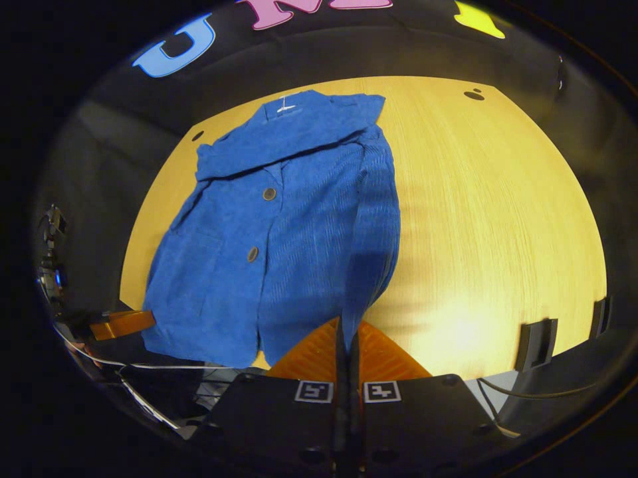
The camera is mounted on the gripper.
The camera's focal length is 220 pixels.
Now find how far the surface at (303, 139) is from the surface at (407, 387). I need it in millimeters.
366 millimeters

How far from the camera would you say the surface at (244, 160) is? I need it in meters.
0.329 meters

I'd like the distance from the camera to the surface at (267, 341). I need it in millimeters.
211 millimeters

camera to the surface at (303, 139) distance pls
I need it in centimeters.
31.6 centimeters

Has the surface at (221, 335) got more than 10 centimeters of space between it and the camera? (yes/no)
Yes

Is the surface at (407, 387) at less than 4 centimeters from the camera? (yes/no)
No

